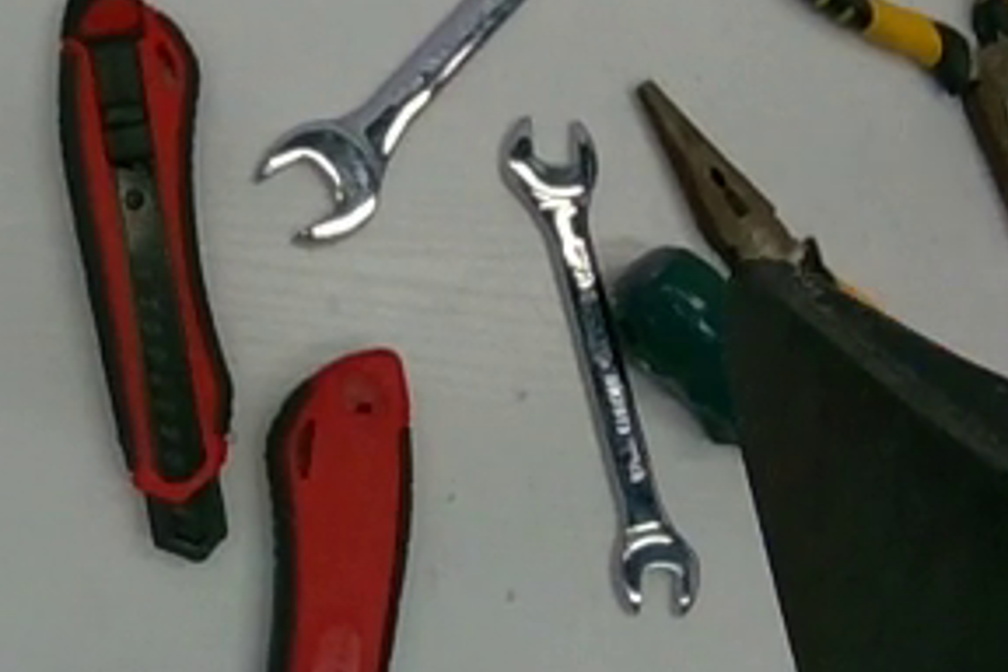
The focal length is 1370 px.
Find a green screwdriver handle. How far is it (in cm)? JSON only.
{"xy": [677, 337], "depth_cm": 38.2}
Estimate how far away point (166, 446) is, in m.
0.35
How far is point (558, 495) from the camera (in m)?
0.39
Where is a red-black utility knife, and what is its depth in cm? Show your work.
Position in the image: (141, 264)
Edges: (84, 277), (202, 265)
Span in the image = √((202 − 84)² + (277 − 265)²) = 119 px
Physical span ≈ 3.2 cm
Distance from the camera = focal length × physical span / span in the image = 1370 × 3.2 / 119 = 36.8 cm
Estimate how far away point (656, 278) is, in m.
0.38
